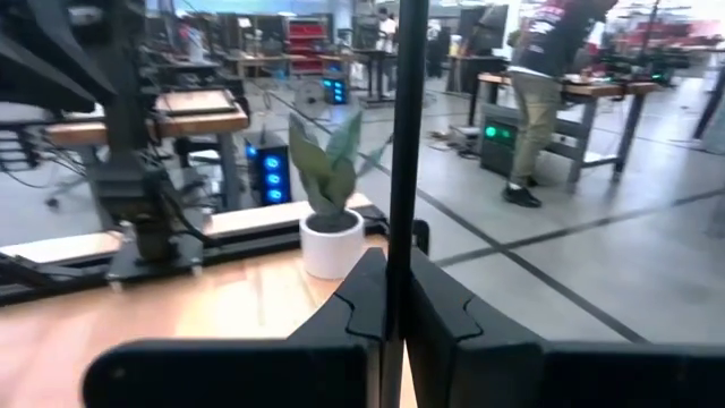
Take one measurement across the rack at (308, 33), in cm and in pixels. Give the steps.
Real span ~ 57.1 cm
Edges: (288, 46), (326, 44)
Span in the image = sqrt((326 - 288)**2 + (46 - 44)**2) = 38 px
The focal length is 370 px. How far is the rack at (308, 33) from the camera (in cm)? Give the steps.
Distance from the camera = focal length * real span / span in the image = 370 * 57.1 / 38 = 556.0 cm
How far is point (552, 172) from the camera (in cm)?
335.3
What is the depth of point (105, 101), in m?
0.242
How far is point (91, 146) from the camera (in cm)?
156.5
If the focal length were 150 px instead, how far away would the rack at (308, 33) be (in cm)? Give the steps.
Distance from the camera = focal length * real span / span in the image = 150 * 57.1 / 38 = 225.4 cm
